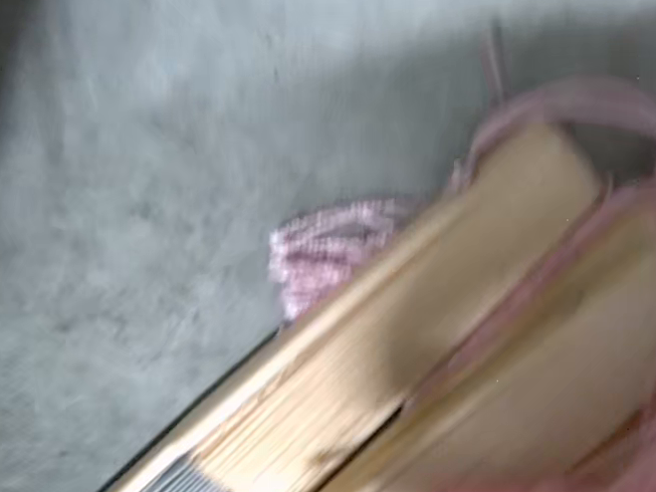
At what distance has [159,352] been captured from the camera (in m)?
0.188

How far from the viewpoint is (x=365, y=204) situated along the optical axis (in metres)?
0.172

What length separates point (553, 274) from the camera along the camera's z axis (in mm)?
151

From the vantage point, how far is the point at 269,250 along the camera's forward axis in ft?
0.586

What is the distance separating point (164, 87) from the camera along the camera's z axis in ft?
0.552

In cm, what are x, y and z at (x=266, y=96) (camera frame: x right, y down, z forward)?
(-1.3, -3.2, 16.7)

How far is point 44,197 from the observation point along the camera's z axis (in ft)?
0.585

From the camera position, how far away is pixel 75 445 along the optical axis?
0.196 m

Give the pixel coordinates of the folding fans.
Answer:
(528, 413)

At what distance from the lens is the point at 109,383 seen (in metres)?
0.191

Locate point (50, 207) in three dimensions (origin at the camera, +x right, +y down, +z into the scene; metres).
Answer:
(-0.066, -0.007, 0.179)
